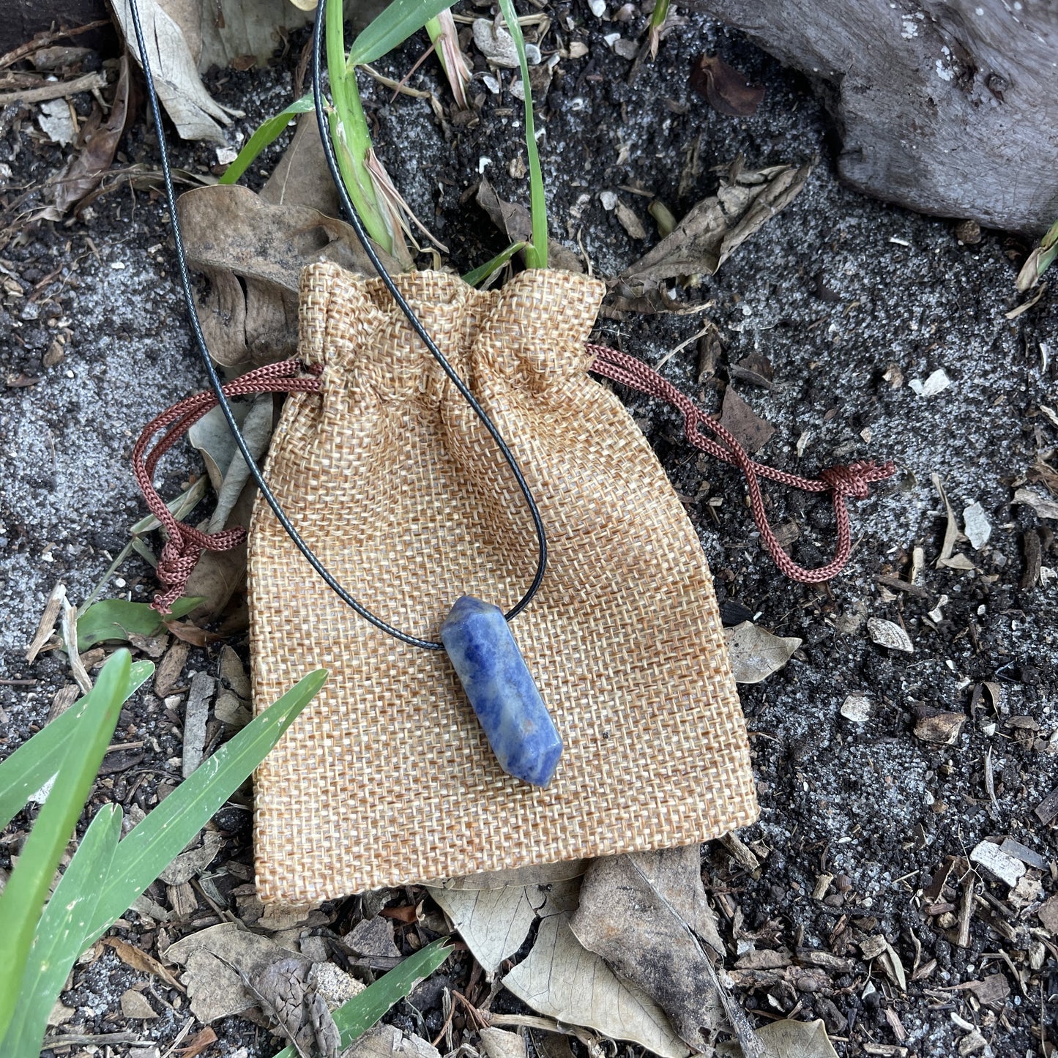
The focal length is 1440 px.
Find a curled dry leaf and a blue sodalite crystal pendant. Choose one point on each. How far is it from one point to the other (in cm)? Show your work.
Curled dry leaf: pixel (257, 268), depth ≈ 27.2 cm
Blue sodalite crystal pendant: pixel (501, 691), depth ≈ 25.6 cm
Offset in the image plane ≈ 9.1 cm
Depth offset = 27.2 − 25.6 = 1.6 cm
Distance = √(offset in the image plane² + depth offset²) = √(9.1² + 1.6²) = 9.2 cm
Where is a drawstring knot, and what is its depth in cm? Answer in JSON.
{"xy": [855, 478], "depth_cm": 27.6}
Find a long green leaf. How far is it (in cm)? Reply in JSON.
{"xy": [194, 806], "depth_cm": 22.5}
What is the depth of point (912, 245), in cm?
28.5
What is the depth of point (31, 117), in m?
0.28
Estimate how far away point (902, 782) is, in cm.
27.7
